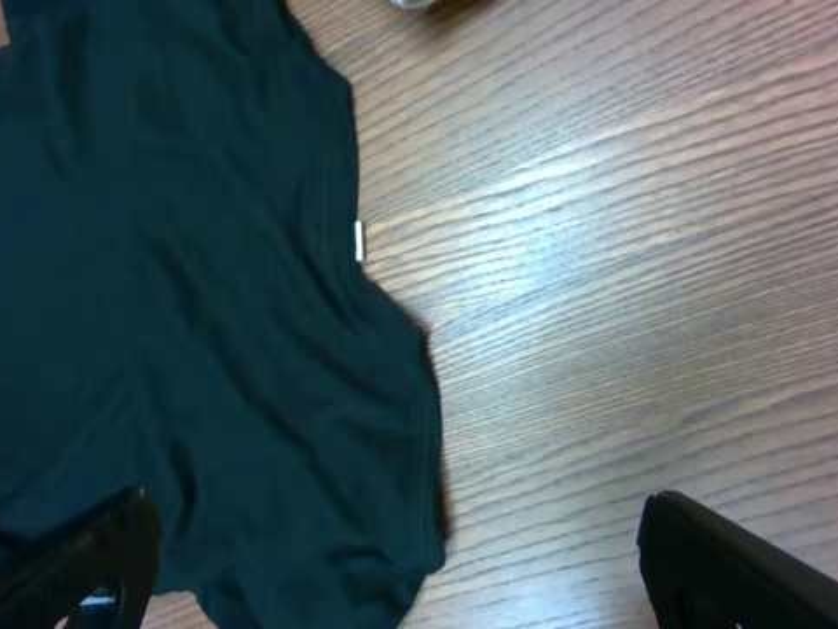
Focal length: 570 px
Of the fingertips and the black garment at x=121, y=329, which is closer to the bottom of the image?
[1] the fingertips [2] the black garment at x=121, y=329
1
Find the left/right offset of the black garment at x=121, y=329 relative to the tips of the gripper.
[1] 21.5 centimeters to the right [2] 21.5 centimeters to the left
2
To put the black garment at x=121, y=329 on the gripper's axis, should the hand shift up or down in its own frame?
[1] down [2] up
1
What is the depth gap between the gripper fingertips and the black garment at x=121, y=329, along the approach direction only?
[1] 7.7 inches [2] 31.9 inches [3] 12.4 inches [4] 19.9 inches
3
